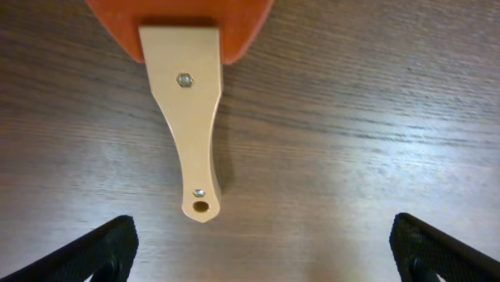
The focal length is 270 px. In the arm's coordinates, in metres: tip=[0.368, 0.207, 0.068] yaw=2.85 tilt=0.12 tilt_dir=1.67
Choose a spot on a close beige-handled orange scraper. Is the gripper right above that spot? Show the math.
Close beige-handled orange scraper: pixel (185, 26)
Spot straight below the gripper: (258, 118)
Gap right in the picture ~ -0.032 m
Gap up in the picture ~ 0.056 m
Picture right, in the arm's axes = (cos(yaw), sin(yaw)) = (cos(2.85), sin(2.85)) = (-0.958, 0.287)
Picture up, in the arm's axes = (-sin(yaw), cos(yaw)) = (-0.287, -0.958)
Move = gap right * picture right + gap up * picture up = -0.032 * (-0.958, 0.287) + 0.056 * (-0.287, -0.958) = (0.015, -0.063) m
New position = tip + move = (0.368, 0.207) + (0.015, -0.063) = (0.383, 0.144) m
Length of the move = sqrt(0.015**2 + (-0.063)**2) = 0.065 m
Lined up (within 0.02 m)? 0.065 >= 0.02, so no
